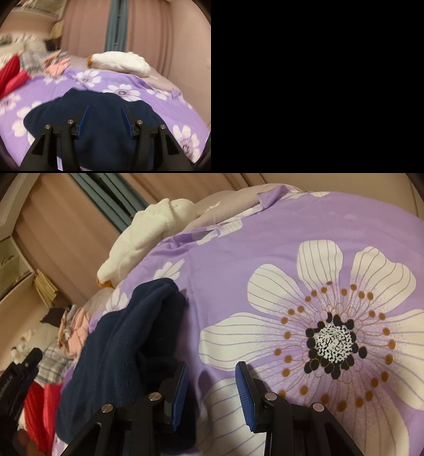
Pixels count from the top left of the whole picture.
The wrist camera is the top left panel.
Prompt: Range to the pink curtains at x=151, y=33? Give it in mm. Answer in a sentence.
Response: The pink curtains at x=151, y=33 has a depth from the camera of 989 millimetres.

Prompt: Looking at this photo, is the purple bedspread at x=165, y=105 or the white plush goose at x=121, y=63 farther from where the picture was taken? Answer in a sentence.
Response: Checking the purple bedspread at x=165, y=105 against the white plush goose at x=121, y=63, the farther from the camera turns out to be the white plush goose.

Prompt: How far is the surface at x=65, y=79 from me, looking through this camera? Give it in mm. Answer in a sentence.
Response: The surface at x=65, y=79 sits 546 millimetres from the camera.

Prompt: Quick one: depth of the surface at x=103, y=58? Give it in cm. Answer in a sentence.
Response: The surface at x=103, y=58 lies at roughly 64.1 centimetres from the camera.

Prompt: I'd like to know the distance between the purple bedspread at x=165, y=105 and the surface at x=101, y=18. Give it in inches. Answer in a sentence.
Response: The distance separating the purple bedspread at x=165, y=105 and the surface at x=101, y=18 is roughly 60.3 inches.

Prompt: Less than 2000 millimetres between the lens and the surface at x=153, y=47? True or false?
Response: true

